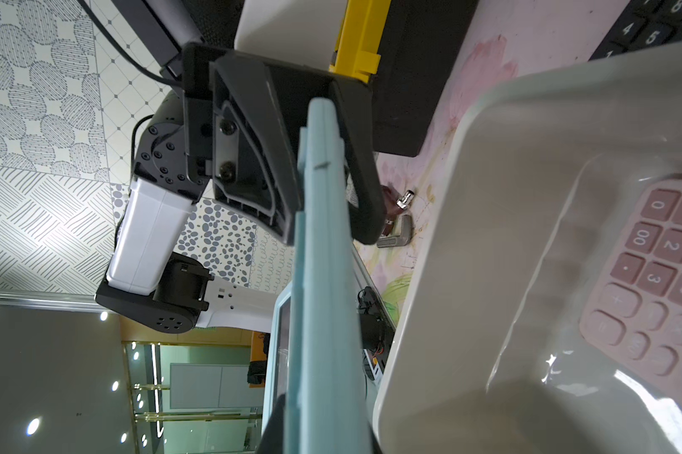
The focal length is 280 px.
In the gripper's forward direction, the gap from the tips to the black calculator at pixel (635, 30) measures 19.0 centimetres.
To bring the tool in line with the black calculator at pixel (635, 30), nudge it right.
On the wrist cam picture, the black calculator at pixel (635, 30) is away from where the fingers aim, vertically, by 12.7 centimetres up.
